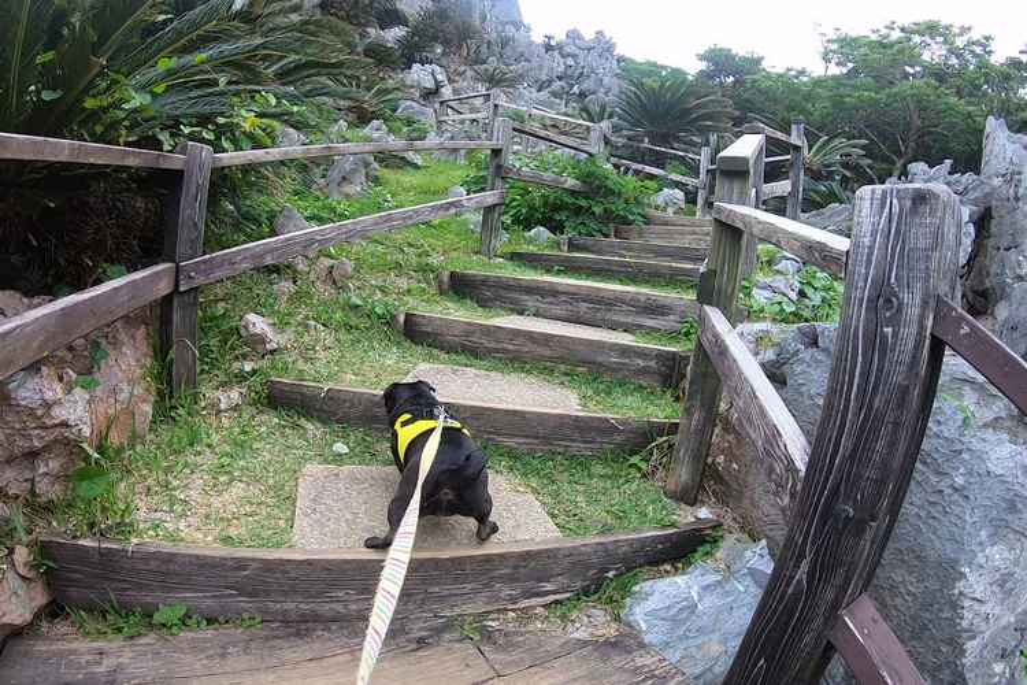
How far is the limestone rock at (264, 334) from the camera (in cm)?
289.3
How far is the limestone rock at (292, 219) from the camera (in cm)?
348.1
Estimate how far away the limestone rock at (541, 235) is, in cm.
581.6
